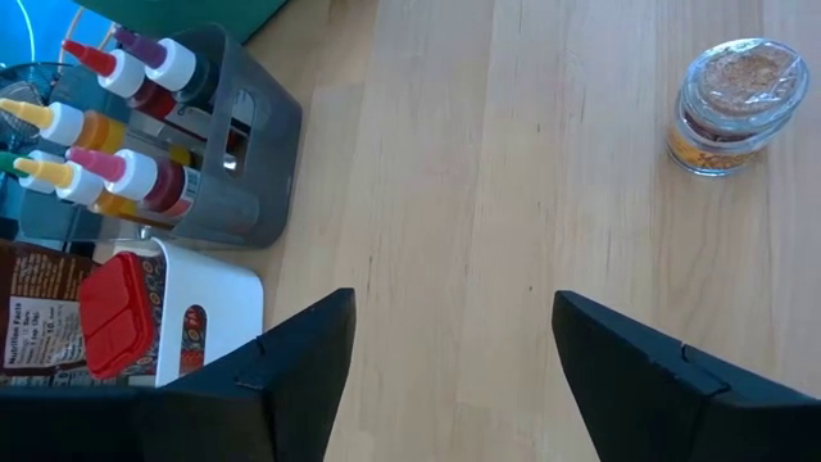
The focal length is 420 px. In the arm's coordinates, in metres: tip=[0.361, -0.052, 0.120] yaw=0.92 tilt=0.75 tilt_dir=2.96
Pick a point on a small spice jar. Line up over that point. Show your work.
Small spice jar: pixel (738, 103)
Going straight down, the gripper lands at: (526, 336)
Error right in the picture ≈ 0.095 m
Error up in the picture ≈ 0.080 m
Picture right, in the arm's axes = (cos(yaw), sin(yaw)) = (cos(0.92), sin(0.92)) = (0.606, 0.796)
Picture up, in the arm's axes = (-sin(yaw), cos(yaw)) = (-0.796, 0.606)
Move = error right × picture right + error up × picture up = 0.095 × (0.606, 0.796) + 0.080 × (-0.796, 0.606) = (-0.006, 0.124) m
New position = tip + move = (0.361, -0.052) + (-0.006, 0.124) = (0.355, 0.072) m
Length of the move = √((-0.006)² + 0.124²) = 0.124 m
Lined up to begin with (within 0.02 m)? 0.124 ≥ 0.02, so no
